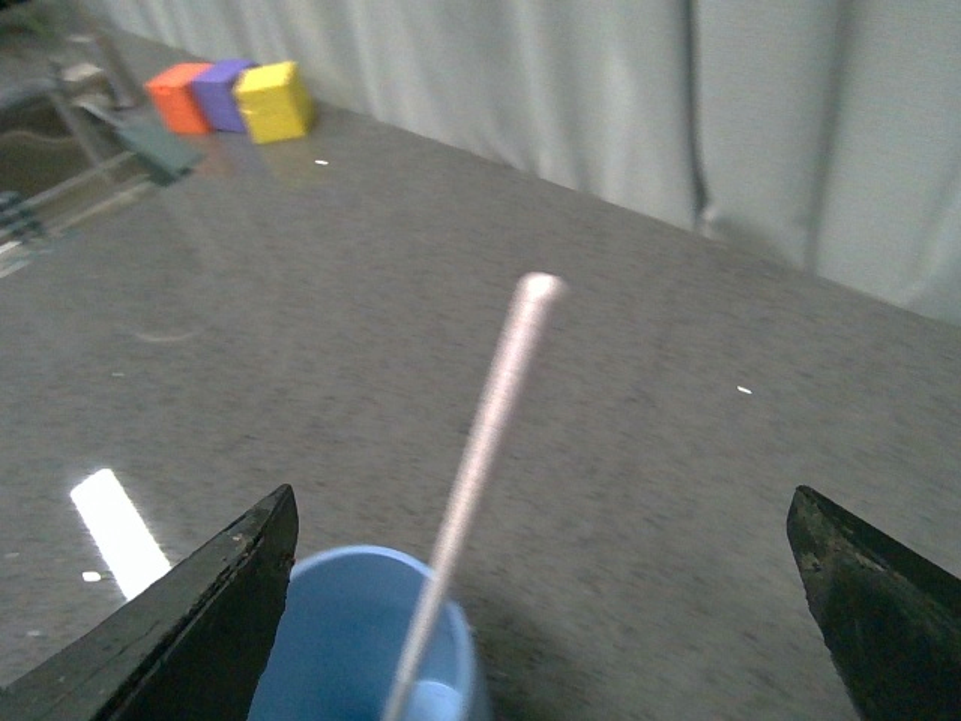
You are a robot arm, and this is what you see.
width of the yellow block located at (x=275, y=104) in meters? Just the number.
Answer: 0.075
